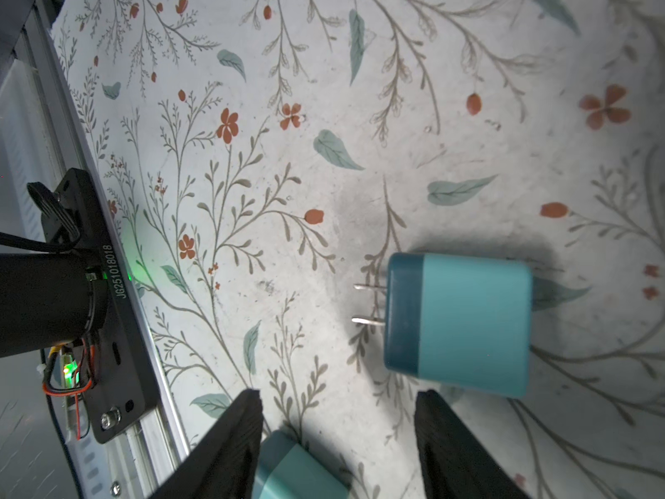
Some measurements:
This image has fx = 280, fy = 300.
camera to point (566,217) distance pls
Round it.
Maybe 4 inches.

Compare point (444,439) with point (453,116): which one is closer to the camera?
Point (444,439) is the nearer one.

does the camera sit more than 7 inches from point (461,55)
No.

